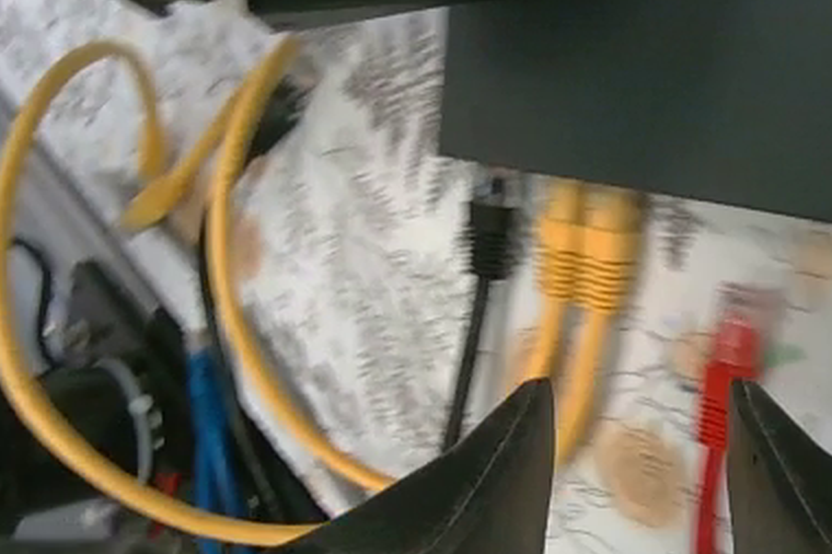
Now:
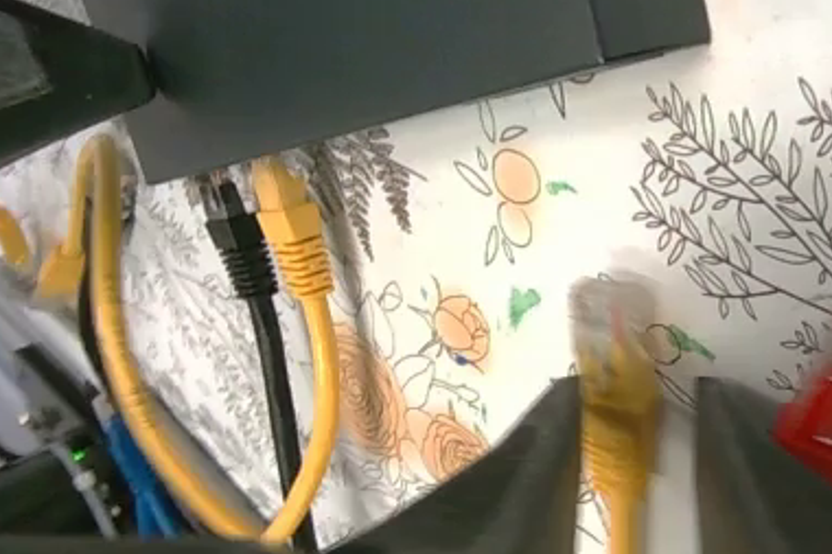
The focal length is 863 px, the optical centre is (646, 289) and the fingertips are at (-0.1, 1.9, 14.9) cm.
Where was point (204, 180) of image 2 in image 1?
[491, 170]
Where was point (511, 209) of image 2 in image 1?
[806, 279]
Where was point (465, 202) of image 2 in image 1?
[755, 262]
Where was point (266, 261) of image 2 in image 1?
[508, 257]
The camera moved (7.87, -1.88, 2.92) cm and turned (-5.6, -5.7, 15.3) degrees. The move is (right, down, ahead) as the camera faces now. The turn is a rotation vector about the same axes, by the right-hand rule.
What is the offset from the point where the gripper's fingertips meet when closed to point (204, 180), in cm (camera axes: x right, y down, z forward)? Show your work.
Same point in image 1: (491, 170)
Lens distortion: small
Corrected for the turn = (491, 170) rotated by (5.6, 5.7, -15.3) degrees = (539, 120)
Shift in x = 539 - 204 = 335 px
Pixels from centre = 539 - 646 = -107 px
Depth = (focal length × move right - pixels from centre × move ahead) / shift = (863 × 7.87 - (-107) × 2.92) / 335 = (6791.81 - (-312.44)) / 335 = 7104.25 / 335 = 21.2 cm
Right of the camera = (x - centre x) × depth / focal length = (204 - 646) × 21.2 / 863 = -10.9 cm
Down from the camera = (y - centre y) × depth / focal length = (180 - 289) × 21.2 / 863 = -2.7 cm
Offset = (right, down, depth) - fingertips = (-10.9, -2.7, 21.2) - (-0.1, 1.9, 14.9) = (-10.8, -4.6, 6.3) cm
Between the fingers? no
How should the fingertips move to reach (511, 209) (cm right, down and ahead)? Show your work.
Same point in image 1: (806, 279)
Lens distortion: small
Corrected for the turn = (806, 279) rotated by (5.6, 5.7, -15.3) degrees = (877, 139)
Shift in x = 877 - 511 = 366 px
Pixels from centre = 877 - 646 = 231 px
Depth = (focal length × move right - pixels from centre × move ahead) / shift = (863 × 7.87 - 231 × 2.92) / 366 = (6791.81 - 674.52) / 366 = 6117.29 / 366 = 16.7 cm
Right of the camera = (x - centre x) × depth / focal length = (511 - 646) × 16.7 / 863 = -2.6 cm
Down from the camera = (y - centre y) × depth / focal length = (209 - 289) × 16.7 / 863 = -1.5 cm
Offset = (right, down, depth) - fingertips = (-2.6, -1.5, 16.7) - (-0.1, 1.9, 14.9) = (-2.5, -3.4, 1.8) cm
Between the fingers? no
